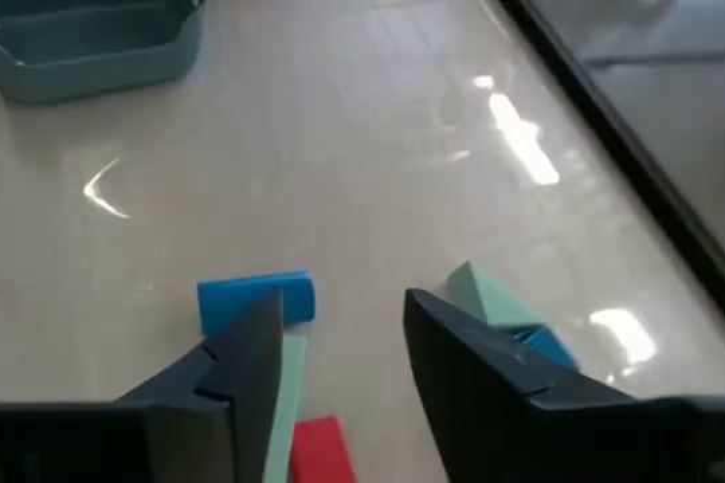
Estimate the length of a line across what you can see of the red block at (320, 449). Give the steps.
Physical span ≈ 2.8 cm
Opposite edges: (292, 449), (348, 449)
Span in the image = 348 − 292 = 56 px
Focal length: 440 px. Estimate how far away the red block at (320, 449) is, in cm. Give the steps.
Distance from the camera = focal length × physical span ÷ span in the image = 440 × 2.8 ÷ 56 = 22.0 cm
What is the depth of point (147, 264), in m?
0.255
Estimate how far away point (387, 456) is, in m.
0.234
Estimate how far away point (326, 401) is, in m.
0.240
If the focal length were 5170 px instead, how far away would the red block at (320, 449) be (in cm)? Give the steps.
Distance from the camera = focal length × physical span ÷ span in the image = 5170 × 2.8 ÷ 56 = 258.5 cm
